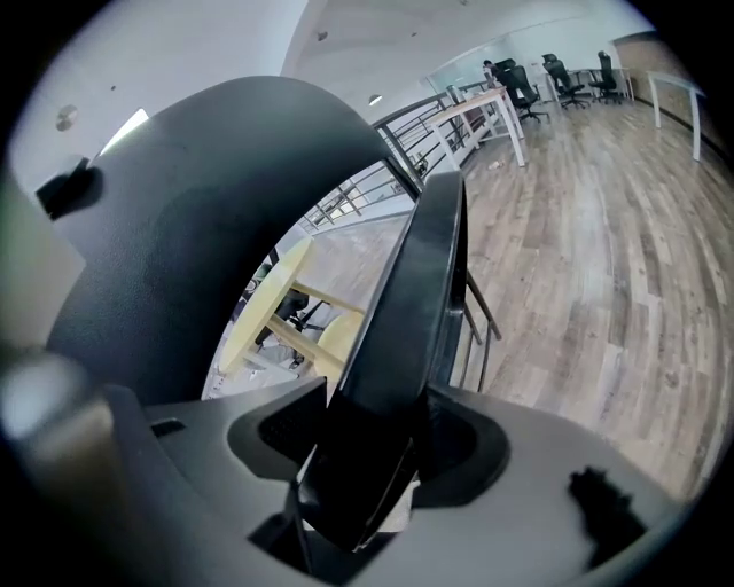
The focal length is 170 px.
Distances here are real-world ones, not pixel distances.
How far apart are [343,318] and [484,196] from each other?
5.035ft

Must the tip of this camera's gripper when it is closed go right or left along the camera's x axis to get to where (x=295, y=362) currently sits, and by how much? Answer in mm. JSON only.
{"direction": "left", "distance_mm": 759}

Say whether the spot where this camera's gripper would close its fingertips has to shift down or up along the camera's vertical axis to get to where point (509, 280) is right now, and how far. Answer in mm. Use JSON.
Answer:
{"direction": "up", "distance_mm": 121}

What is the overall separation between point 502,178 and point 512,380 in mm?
1718

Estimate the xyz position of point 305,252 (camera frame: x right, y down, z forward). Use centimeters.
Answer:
(-18.7, -11.8, 47.0)

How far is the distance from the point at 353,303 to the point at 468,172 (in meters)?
2.026

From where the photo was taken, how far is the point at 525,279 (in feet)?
2.226

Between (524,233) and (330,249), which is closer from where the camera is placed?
(524,233)

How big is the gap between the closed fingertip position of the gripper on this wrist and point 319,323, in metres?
1.645

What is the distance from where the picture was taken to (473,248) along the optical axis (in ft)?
3.313

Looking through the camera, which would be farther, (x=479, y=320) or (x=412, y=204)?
(x=412, y=204)

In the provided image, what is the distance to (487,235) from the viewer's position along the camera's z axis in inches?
38.74

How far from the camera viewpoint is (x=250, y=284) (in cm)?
113.0

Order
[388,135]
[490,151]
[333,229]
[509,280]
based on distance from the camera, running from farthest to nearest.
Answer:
[333,229] > [490,151] > [388,135] > [509,280]

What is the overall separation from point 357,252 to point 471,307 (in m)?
1.616

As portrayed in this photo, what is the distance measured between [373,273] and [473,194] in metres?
1.217

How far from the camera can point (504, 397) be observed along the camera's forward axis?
0.496 m

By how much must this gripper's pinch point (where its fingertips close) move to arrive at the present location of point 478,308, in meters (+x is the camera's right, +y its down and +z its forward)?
(0.539, 0.022, 0.665)

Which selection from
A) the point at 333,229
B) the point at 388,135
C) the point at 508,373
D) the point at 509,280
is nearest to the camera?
the point at 508,373

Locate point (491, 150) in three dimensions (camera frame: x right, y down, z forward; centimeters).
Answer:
(162.6, -193.7, 164.4)

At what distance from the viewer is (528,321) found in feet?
1.911

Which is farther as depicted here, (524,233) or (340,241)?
(340,241)

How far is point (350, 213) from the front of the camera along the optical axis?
3177 millimetres

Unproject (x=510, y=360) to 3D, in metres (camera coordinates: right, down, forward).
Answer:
(0.559, 0.267, 0.554)

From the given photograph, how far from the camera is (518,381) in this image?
0.491m

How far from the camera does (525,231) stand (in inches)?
31.66

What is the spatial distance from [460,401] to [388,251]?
1.666 m
